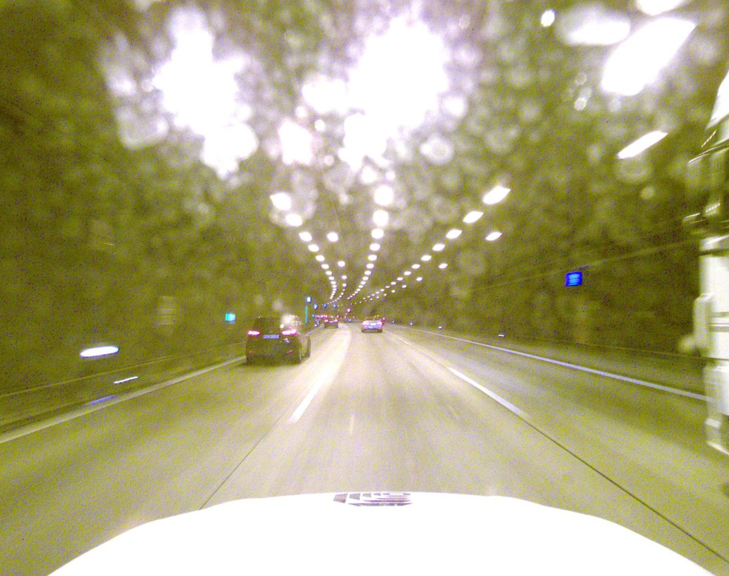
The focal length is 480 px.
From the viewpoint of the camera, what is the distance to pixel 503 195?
13.3 metres

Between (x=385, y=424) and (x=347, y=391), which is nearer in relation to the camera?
(x=385, y=424)

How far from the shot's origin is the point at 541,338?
25.0 metres

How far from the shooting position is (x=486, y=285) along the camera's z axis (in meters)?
36.5

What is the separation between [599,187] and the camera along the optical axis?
1300cm

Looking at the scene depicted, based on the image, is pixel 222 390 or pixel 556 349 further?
pixel 556 349

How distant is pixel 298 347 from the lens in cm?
1392

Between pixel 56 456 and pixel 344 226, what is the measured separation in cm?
1491

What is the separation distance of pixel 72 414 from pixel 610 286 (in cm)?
1865

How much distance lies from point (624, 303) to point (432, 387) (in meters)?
11.8

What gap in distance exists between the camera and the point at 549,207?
15340 millimetres

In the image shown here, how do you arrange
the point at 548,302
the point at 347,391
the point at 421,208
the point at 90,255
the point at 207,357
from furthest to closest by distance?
the point at 548,302 > the point at 207,357 > the point at 421,208 > the point at 90,255 > the point at 347,391

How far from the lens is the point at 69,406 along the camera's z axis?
8.36 metres

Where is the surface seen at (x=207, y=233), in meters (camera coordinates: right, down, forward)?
(-5.92, -2.01, 18.07)

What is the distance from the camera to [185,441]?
5828 millimetres

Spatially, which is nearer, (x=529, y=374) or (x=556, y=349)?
(x=529, y=374)

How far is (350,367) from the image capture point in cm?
1391

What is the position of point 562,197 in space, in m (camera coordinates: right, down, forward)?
(5.83, -2.61, 14.14)

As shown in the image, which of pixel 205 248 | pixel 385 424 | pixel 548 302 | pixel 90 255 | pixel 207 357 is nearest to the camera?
pixel 385 424

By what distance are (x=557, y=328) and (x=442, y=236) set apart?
335 inches

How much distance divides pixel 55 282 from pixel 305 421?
20.9ft

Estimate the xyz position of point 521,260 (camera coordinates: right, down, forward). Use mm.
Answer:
(9612, -1607, 29218)

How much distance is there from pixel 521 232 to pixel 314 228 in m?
8.65
